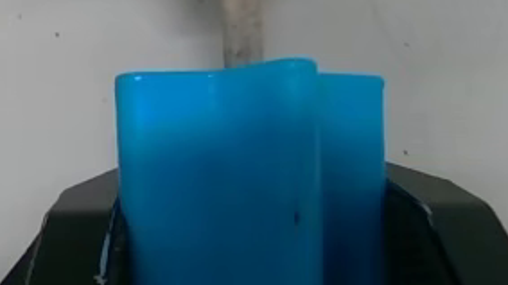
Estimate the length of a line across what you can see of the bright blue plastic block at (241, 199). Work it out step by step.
Real size ~ 3.0 cm
Edges: (121, 202), (381, 197)
Apparent size = sqrt((381 - 121)**2 + (202 - 197)**2) = 260 px
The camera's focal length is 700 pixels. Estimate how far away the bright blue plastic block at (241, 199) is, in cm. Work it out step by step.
Distance = focal length * real size / apparent size = 700 * 3.0 / 260 = 8.1 cm
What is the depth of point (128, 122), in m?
0.079
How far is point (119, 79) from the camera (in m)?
0.080
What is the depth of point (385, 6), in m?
0.112
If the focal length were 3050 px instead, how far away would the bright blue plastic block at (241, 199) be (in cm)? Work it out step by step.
Distance = focal length * real size / apparent size = 3050 * 3.0 / 260 = 35.2 cm
